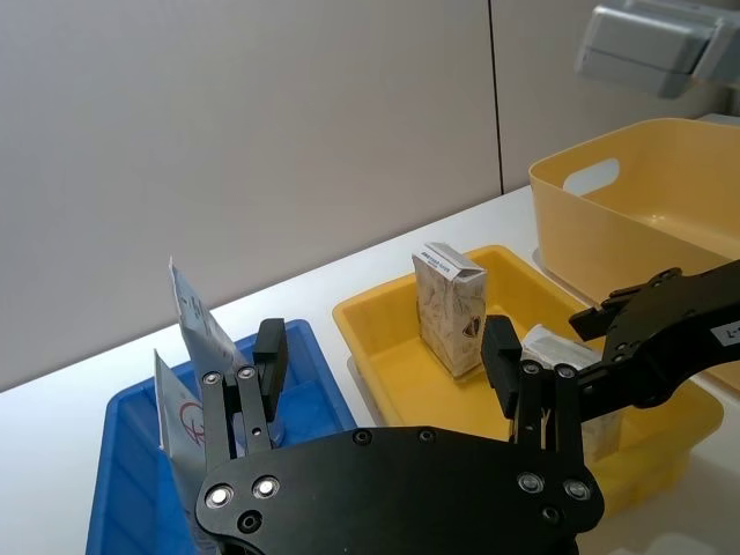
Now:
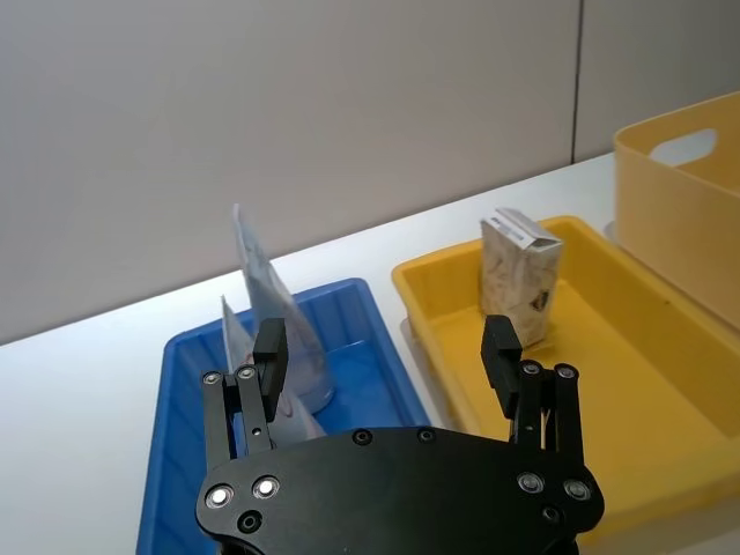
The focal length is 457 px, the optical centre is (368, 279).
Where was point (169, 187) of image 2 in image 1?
[106, 243]
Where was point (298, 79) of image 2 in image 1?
[231, 131]
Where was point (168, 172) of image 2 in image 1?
[104, 228]
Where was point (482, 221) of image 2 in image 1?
[413, 256]
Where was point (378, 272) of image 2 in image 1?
[319, 312]
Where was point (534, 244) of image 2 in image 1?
[460, 275]
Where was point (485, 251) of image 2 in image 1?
[418, 284]
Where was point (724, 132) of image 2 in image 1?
[623, 162]
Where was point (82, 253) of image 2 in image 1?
[14, 315]
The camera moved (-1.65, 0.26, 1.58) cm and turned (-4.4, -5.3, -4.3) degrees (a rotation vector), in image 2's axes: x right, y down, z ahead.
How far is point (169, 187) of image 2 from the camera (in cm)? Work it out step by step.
Same point in image 1: (106, 243)
Lens distortion: small
Corrected for the turn = (106, 243) rotated by (4.4, 5.3, 4.3) degrees = (162, 193)
Parallax in x = 162 − 169 = -7 px, too small to triangulate
Estimated depth ≈ 49.8 cm
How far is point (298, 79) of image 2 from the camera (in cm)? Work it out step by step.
Same point in image 1: (231, 131)
Lens distortion: small
Corrected for the turn = (231, 131) rotated by (4.4, 5.3, 4.3) degrees = (285, 87)
Parallax in x = 285 − 298 = -13 px
Pixels from centre = 285 − 368 = -83 px
Depth = (focal length × move right − pixels from centre × move ahead) ÷ parallax = (457 × (-1.65) − (-83) × 1.58) ÷ (-13) = (-754.05 − (-131.14)) ÷ (-13) = -622.91 ÷ (-13) = 47.9 cm
